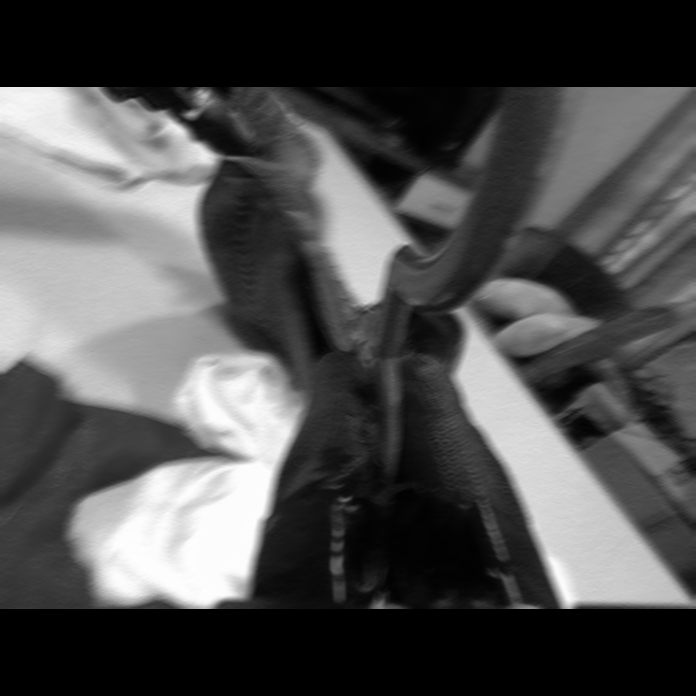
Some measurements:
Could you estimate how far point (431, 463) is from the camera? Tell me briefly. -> Its depth is about 2.5 inches.
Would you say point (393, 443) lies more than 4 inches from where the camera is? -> No
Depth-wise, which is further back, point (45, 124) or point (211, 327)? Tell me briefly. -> Point (45, 124), I'd say.
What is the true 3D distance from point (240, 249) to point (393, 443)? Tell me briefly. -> ~12.4 inches
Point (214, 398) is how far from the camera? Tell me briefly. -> Close to 12.6 inches.
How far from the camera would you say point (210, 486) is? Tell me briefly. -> It's 10.1 inches away.
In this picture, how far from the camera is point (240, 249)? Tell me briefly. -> 14.1 inches from the camera.
